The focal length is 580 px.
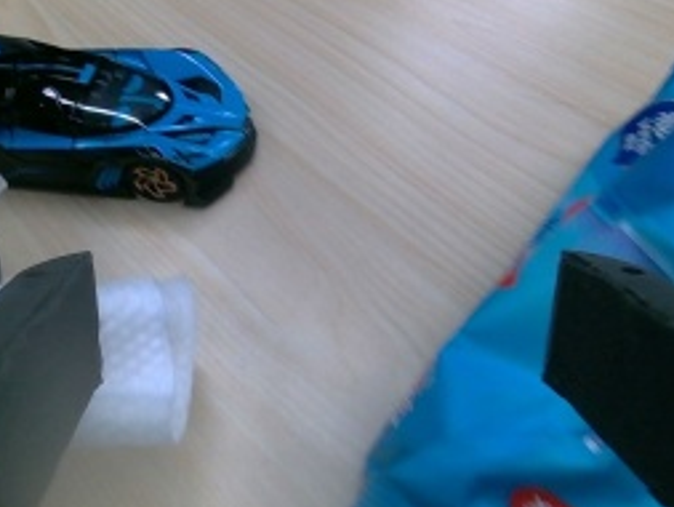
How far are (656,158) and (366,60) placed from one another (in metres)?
0.158

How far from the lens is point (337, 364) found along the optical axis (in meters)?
0.186

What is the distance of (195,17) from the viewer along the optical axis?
0.295 meters

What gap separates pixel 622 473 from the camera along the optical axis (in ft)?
0.391

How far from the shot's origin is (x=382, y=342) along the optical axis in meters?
0.192

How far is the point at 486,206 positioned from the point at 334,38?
0.123 metres

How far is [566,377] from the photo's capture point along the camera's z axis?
3.65 inches

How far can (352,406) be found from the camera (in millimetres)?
178

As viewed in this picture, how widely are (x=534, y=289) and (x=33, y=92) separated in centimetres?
18.3

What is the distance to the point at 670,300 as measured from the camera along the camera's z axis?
0.077 m

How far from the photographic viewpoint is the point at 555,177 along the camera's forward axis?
0.245 meters

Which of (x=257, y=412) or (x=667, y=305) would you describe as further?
(x=257, y=412)

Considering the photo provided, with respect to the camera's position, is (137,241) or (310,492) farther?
(137,241)

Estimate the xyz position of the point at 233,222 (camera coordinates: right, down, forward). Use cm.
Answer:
(-4.0, -1.2, 21.6)

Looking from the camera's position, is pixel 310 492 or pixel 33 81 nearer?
pixel 310 492

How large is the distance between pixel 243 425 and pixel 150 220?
8.8 centimetres

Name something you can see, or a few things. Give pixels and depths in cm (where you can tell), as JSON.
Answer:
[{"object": "toy car", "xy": [70, 124], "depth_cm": 20.3}, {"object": "pack", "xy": [643, 260]}, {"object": "wipe", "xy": [137, 358]}]

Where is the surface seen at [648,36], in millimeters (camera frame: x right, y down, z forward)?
(156, -110, 311)
